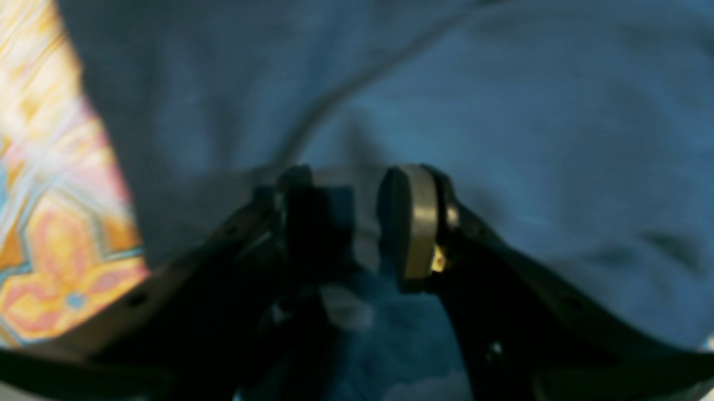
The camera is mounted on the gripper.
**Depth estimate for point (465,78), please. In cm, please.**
12.4 cm

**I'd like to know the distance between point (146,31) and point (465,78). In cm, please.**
13.1 cm

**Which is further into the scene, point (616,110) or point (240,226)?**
point (616,110)

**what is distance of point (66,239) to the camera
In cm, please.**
12.5 cm

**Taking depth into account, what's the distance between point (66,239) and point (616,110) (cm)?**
23.6 cm

